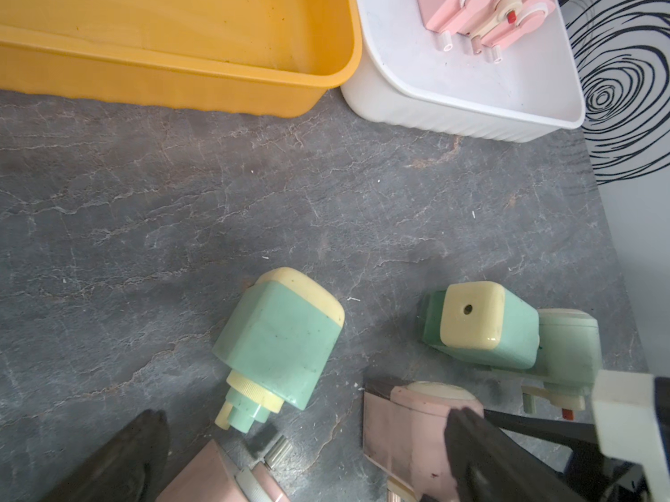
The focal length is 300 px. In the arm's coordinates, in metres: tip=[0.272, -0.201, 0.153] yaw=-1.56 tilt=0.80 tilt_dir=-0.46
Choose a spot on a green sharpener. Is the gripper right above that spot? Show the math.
Green sharpener: pixel (282, 339)
Where the gripper would land: (246, 383)
Offset right in the picture ≈ 0.017 m
Offset up in the picture ≈ 0.021 m
Picture right, in the arm's axes = (cos(yaw), sin(yaw)) = (cos(-1.56), sin(-1.56)) = (0.011, -1.000)
Picture up, in the arm's axes = (-sin(yaw), cos(yaw)) = (1.000, 0.011)
Move = offset right · picture right + offset up · picture up = 0.017 · (0.011, -1.000) + 0.021 · (1.000, 0.011) = (0.021, -0.017) m
New position = tip + move = (0.272, -0.201) + (0.021, -0.017) = (0.293, -0.218) m
Length of the move = √(0.021² + (-0.017)²) = 0.027 m
Lined up (within 0.02 m)? 0.027 ≥ 0.02, so no
